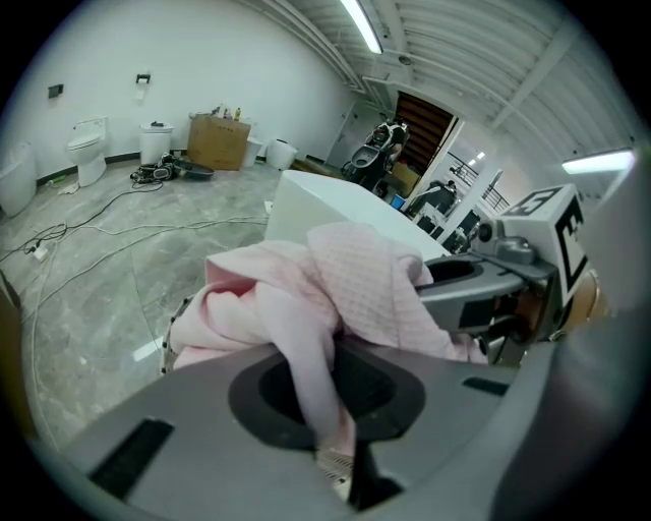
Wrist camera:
By my estimate, the spot at column 231, row 145 is 4.7 ft from the camera.
Of the two, the spot at column 275, row 182 and the spot at column 322, row 167, the one nearest the camera is the spot at column 275, row 182.
From where the picture was taken, the spot at column 303, row 151 is about 11.0 ft away.
Relative to the camera, the spot at column 233, row 196 sits at a depth of 4.1 ft.
The estimated depth of the spot at column 280, row 120 from the camera is 7.5 ft.
distance from the spot at column 231, row 145 to the spot at column 428, row 162 is roughly 14.8 ft
A string stretched from the spot at column 303, row 151 to the spot at column 322, row 167 would measure 2.1 ft.
